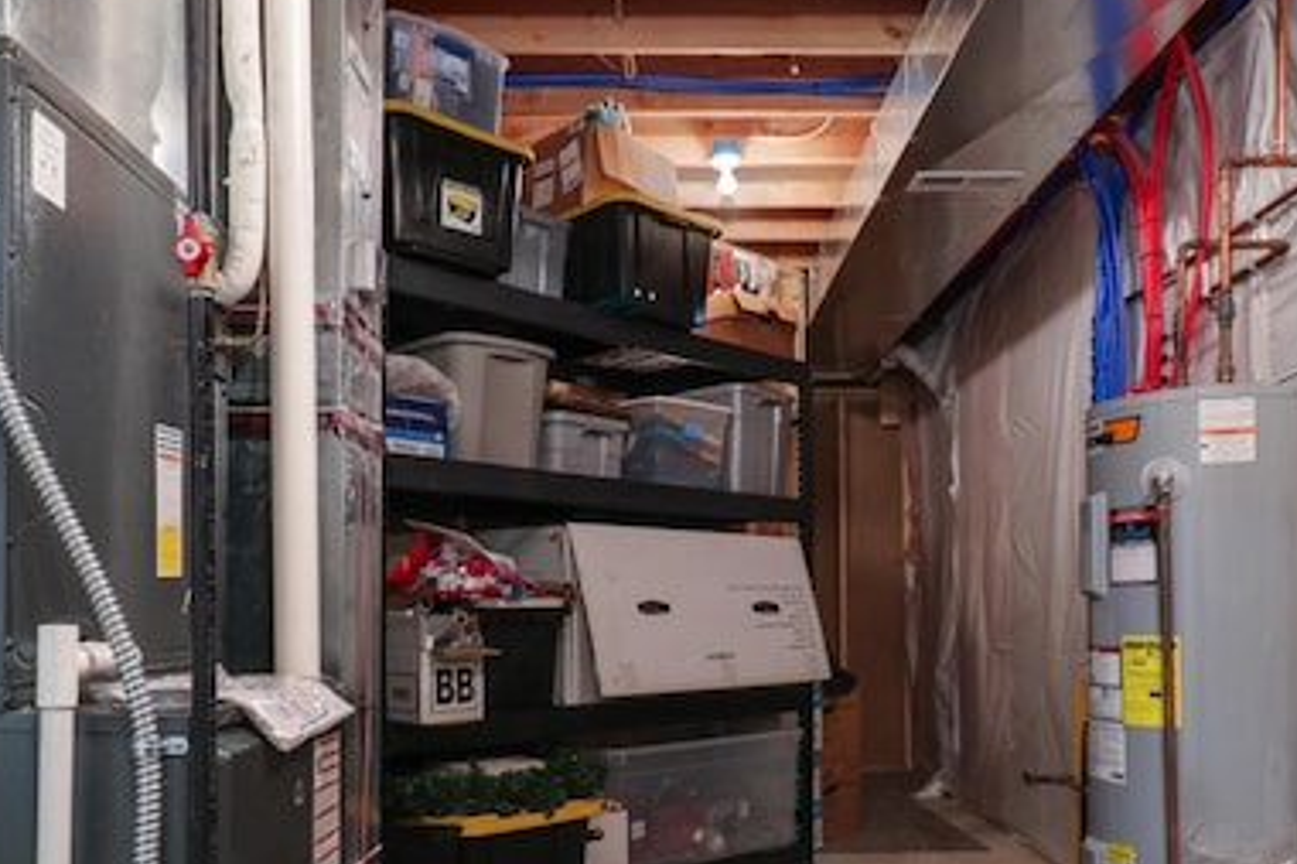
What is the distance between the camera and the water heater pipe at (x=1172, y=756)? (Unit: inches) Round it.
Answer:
~79 inches
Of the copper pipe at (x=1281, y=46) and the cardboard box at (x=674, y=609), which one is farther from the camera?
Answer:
The cardboard box
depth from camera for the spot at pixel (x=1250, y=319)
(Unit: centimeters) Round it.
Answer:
~241 centimeters
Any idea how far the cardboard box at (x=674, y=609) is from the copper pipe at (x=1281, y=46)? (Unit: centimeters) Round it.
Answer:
~167 centimeters
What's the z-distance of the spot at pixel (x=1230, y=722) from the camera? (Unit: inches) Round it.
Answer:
~78 inches
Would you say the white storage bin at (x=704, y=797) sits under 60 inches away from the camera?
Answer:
No
